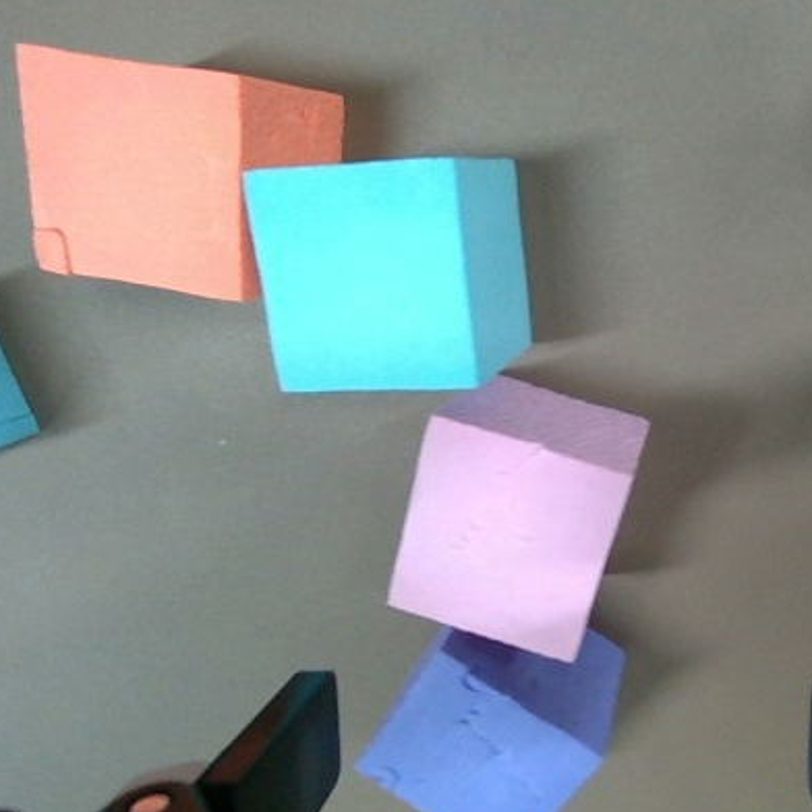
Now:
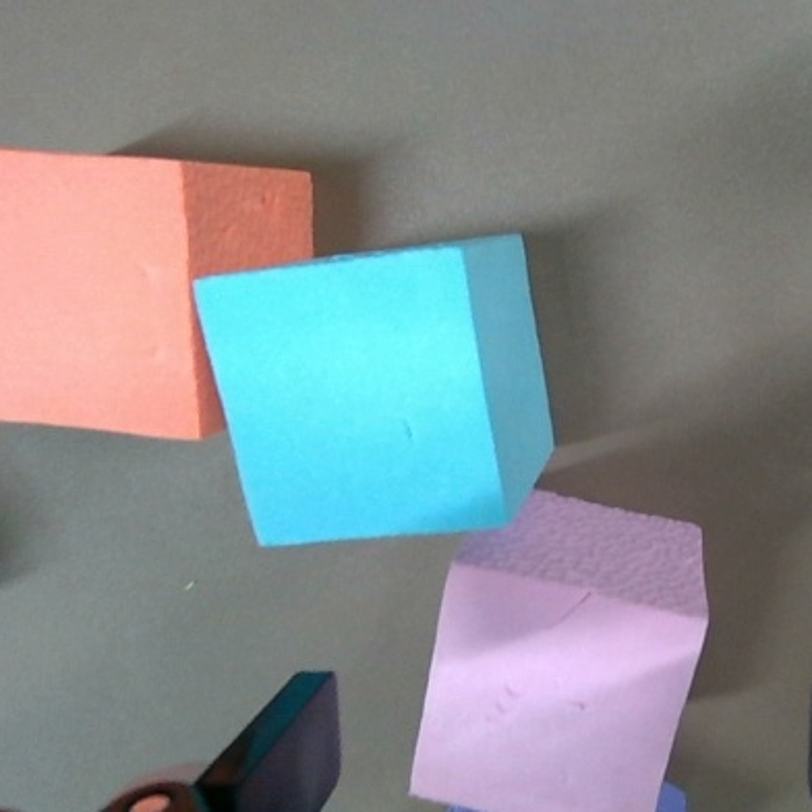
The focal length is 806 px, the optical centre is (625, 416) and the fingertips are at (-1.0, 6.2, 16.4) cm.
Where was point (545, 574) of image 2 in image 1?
[506, 432]
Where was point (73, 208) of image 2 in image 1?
[154, 106]
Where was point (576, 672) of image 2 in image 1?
[525, 513]
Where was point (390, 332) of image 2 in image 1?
[394, 223]
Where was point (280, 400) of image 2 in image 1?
[305, 274]
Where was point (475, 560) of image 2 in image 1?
[450, 415]
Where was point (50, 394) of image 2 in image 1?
[125, 256]
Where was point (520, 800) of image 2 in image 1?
[475, 616]
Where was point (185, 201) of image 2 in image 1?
[240, 108]
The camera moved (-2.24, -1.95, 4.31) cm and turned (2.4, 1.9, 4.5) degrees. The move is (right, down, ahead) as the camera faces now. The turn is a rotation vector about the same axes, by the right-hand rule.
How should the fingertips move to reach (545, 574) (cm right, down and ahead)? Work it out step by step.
Match in image 1: (506, 432)
Lens distortion: small
Corrected for the turn = (506, 432) rotated by (-2.4, -1.9, -4.5) degrees = (481, 476)
Disparity in y = 476 - 574 = -98 px
Pixels from centre = 476 - 416 = 60 px
Depth = (focal length × move down - pixels from centre × move ahead) / disparity = (806 × (-1.95) - 60 × 4.31) / (-98) = (-1571.7 - 258.6) / (-98) = -1830.3 / (-98) = 18.7 cm
Right of the camera = (x - centre x) × depth / focal length = (545 - 625) × 18.7 / 806 = -1.9 cm
Down from the camera = (y - centre y) × depth / focal length = (574 - 416) × 18.7 / 806 = 3.7 cm
From the fingertips = (right, down, depth) - fingertips = (-1.9, 3.7, 18.7) - (-1.0, 6.2, 16.4) = (-0.9, -2.5, 2.3) cm
If I closed now, would that point be between the fingertips? no
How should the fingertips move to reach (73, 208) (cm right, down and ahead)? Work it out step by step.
Match in image 1: (154, 106)
Lens distortion: small, but the shift is too small to rely on once the turn is undone
Depth ≈ 16.6 cm
Right of the camera ≈ -11.5 cm
Down from the camera ≈ -4.4 cm
From the fingertips = (right, down, depth) - fingertips = (-11.5, -4.4, 16.6) - (-1.0, 6.2, 16.4) = (-10.5, -10.6, 0.2) cm
If I closed now, would that point be between the fingertips? no
